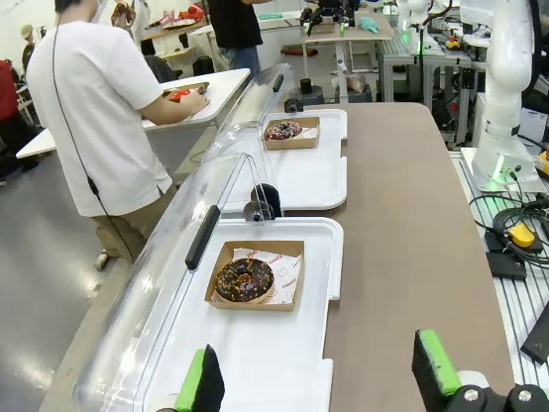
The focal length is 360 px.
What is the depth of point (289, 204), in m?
0.69
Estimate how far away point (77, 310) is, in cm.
180.7
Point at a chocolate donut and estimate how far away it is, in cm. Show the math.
Pixel: (246, 279)
Endpoints: (216, 280), (274, 280)
Size in pixels = 274 - 216 = 58 px
Actual size ≈ 9.0 cm
Distance from the camera = focal length · actual size / size in pixels = 360 · 9.0 / 58 = 55.9 cm
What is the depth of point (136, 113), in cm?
93.7
